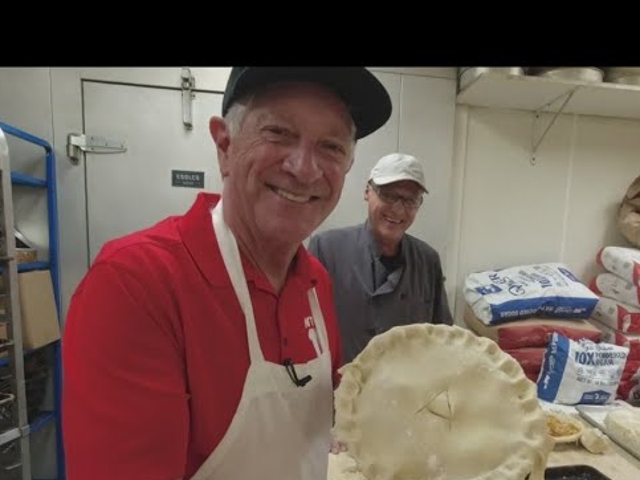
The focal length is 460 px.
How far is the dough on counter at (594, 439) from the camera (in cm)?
166.9
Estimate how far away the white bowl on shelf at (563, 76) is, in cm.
229.7
